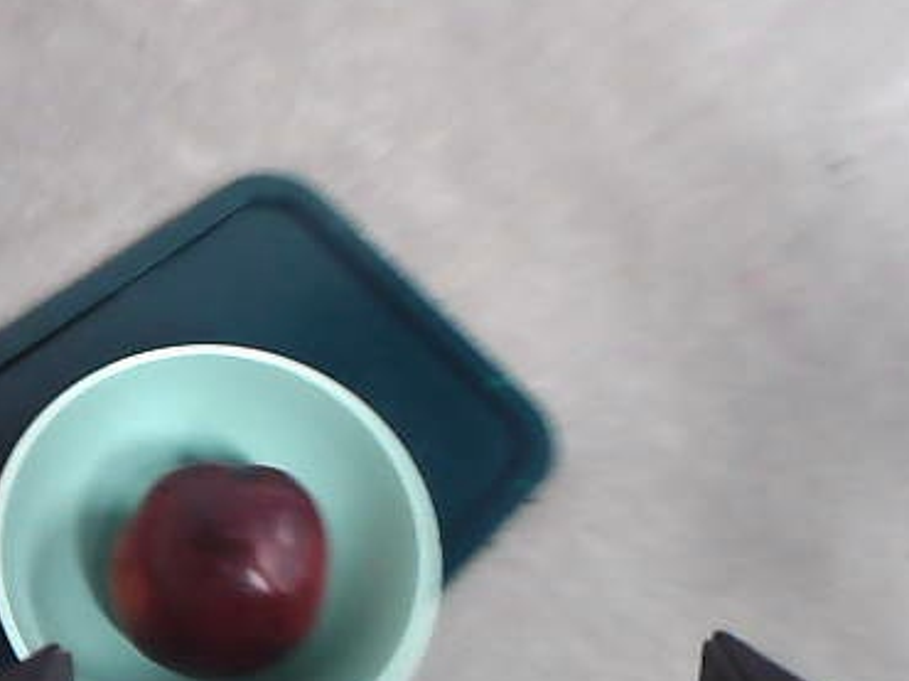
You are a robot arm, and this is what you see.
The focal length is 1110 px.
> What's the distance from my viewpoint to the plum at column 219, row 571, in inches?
Maybe 12.0 in.
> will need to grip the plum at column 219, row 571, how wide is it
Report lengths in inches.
Around 2.4 in across.
